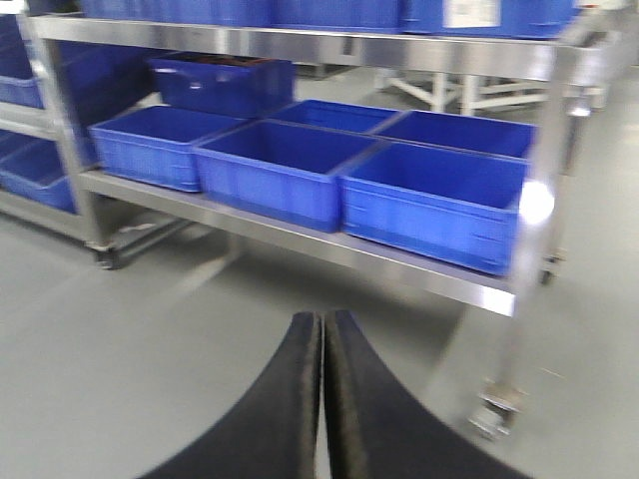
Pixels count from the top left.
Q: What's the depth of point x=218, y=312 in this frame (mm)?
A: around 1639 millimetres
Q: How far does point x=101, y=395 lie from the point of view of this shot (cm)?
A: around 132.4 centimetres
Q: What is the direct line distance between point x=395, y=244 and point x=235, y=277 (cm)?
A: around 78.9 centimetres
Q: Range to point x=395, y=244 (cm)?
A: around 123.2 centimetres
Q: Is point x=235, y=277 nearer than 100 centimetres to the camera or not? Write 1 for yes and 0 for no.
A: 0
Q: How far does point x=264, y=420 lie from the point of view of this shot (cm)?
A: around 7.2 centimetres
